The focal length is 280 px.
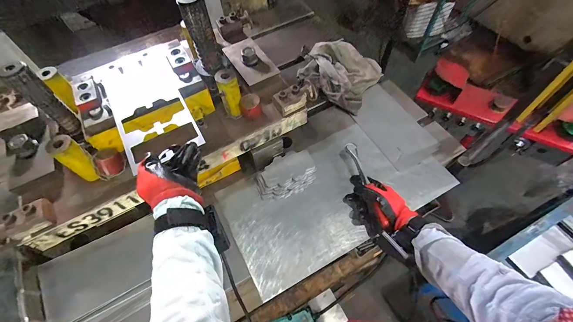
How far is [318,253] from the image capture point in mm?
578

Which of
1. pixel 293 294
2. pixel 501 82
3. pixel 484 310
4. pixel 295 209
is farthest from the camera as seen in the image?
pixel 501 82

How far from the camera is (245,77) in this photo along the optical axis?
63.8 centimetres

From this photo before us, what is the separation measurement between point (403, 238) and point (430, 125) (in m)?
0.39

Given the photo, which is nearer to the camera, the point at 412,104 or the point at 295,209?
the point at 295,209

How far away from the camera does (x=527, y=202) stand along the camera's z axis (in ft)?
5.67

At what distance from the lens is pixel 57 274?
1.613 ft

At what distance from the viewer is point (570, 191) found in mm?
1194

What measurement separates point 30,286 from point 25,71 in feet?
1.15

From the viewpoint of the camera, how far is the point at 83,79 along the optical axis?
555 mm

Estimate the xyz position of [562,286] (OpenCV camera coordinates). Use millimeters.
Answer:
(1109, 504, 1133)

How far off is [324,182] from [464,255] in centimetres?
31.5

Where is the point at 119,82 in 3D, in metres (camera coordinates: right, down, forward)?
(-0.326, -0.153, 0.551)

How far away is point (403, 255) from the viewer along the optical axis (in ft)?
1.61

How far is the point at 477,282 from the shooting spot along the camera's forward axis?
15.05 inches

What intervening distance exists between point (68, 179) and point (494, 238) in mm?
1973

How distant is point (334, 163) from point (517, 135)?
841 mm

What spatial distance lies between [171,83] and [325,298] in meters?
1.15

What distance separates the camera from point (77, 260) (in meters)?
0.51

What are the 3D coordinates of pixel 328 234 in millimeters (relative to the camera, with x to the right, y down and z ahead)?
(88, 156, 599)

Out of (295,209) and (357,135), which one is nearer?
(295,209)

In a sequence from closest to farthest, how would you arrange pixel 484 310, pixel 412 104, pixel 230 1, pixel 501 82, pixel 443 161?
pixel 484 310 → pixel 443 161 → pixel 412 104 → pixel 230 1 → pixel 501 82

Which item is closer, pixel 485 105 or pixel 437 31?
pixel 485 105
